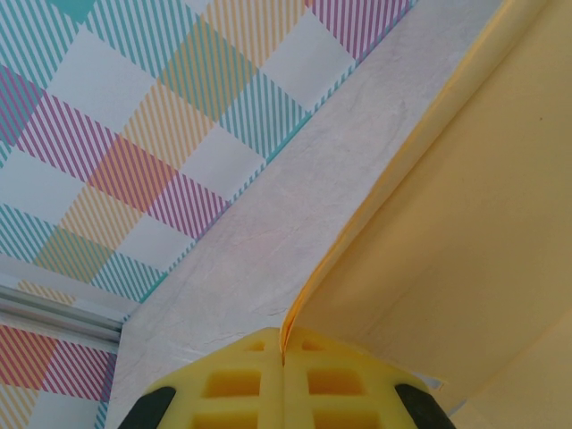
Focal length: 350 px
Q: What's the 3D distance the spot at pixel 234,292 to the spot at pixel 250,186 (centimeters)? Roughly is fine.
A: 15 cm.
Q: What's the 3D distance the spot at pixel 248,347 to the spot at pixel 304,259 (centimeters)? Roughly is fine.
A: 24 cm.
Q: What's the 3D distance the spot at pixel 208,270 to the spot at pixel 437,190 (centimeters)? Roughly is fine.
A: 40 cm.
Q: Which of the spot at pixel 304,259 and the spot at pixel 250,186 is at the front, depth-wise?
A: The spot at pixel 304,259.
